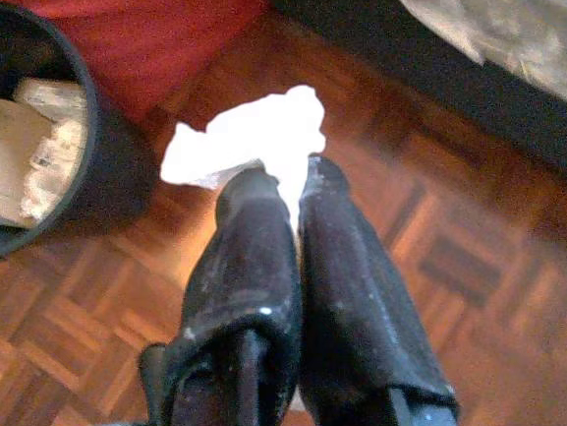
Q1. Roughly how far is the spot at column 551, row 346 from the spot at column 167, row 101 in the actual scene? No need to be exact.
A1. about 78 cm

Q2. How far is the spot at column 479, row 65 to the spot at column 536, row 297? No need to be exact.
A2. about 41 cm

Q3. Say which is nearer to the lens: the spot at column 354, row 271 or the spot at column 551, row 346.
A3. the spot at column 354, row 271

